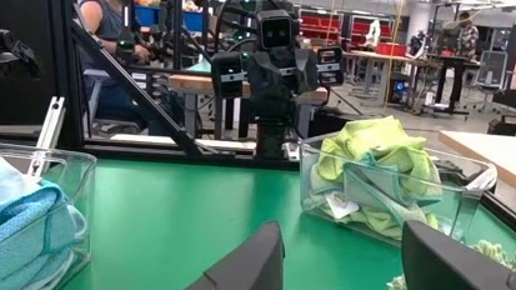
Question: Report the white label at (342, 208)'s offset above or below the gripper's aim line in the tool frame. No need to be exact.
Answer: Down 17 centimetres.

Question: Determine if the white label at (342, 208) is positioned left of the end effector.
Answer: No.

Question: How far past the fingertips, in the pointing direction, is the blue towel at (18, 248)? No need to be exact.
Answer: Roughly 18 centimetres.

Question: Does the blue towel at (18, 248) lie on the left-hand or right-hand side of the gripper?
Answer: Left.

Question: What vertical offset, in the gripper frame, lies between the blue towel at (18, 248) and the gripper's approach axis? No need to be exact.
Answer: Down 10 centimetres.

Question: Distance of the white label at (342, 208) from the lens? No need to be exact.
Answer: Roughly 55 centimetres.

